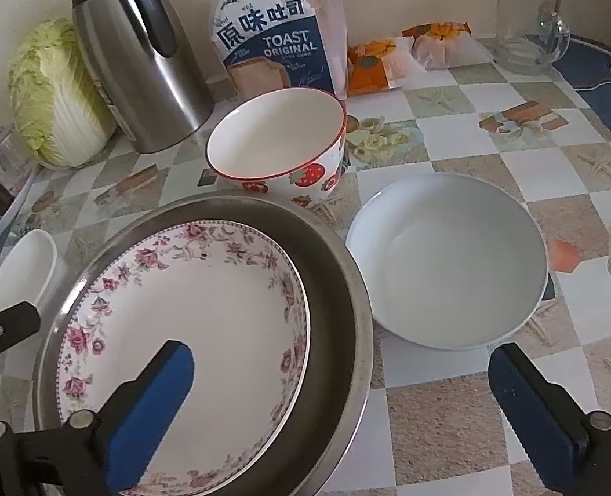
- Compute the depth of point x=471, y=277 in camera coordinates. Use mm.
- Depth: 204 mm.
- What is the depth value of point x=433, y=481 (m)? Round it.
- 0.16 m.
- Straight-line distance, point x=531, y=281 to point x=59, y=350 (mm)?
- They're about 311 mm apart.
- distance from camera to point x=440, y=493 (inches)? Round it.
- It's about 6 in away.
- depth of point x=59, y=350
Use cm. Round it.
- 21 cm.
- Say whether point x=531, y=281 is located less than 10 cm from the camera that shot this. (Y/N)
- N.
